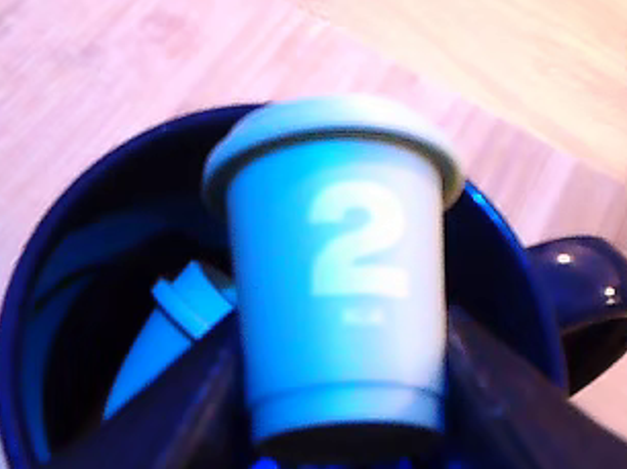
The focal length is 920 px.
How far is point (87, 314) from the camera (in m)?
0.153
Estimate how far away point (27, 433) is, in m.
0.120
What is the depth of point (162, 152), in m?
0.150
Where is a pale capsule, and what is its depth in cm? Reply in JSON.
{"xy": [339, 259], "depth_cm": 11.0}
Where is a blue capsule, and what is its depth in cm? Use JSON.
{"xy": [171, 330], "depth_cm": 16.6}
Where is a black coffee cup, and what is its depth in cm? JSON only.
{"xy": [60, 310], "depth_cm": 14.3}
